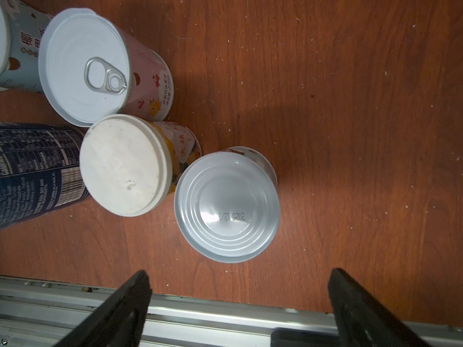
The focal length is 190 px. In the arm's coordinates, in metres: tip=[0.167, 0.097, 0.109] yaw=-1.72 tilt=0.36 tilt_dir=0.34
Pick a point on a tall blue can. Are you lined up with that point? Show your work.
Tall blue can: pixel (27, 180)
Where the gripper would land: (246, 236)
Offset right in the image ≈ -0.170 m
Offset up in the image ≈ 0.033 m
Image right, in the arm's axes = (cos(yaw), sin(yaw)) = (cos(-1.72), sin(-1.72)) = (-0.149, -0.989)
Image up, in the arm's axes = (-sin(yaw), cos(yaw)) = (0.989, -0.149)
Move = offset right · image right + offset up · image up = -0.170 · (-0.149, -0.989) + 0.033 · (0.989, -0.149) = (0.058, 0.163) m
New position = tip + move = (0.167, 0.097) + (0.058, 0.163) = (0.225, 0.260) m
Length of the move = √(0.058² + 0.163²) = 0.173 m
Lined up (within 0.02 m)? 0.173 ≥ 0.02, so no
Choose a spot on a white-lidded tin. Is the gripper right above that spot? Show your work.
White-lidded tin: pixel (102, 75)
Where the gripper would land: (246, 236)
Offset right in the image ≈ -0.103 m
Offset up in the image ≈ 0.105 m
Image right, in the arm's axes = (cos(yaw), sin(yaw)) = (cos(-1.72), sin(-1.72)) = (-0.149, -0.989)
Image up, in the arm's axes = (-sin(yaw), cos(yaw)) = (0.989, -0.149)
Move = offset right · image right + offset up · image up = -0.103 · (-0.149, -0.989) + 0.105 · (0.989, -0.149) = (0.119, 0.086) m
New position = tip + move = (0.167, 0.097) + (0.119, 0.086) = (0.286, 0.183) m
Length of the move = √(0.119² + 0.086²) = 0.147 m
Lined up (within 0.02 m)? 0.147 ≥ 0.02, so no
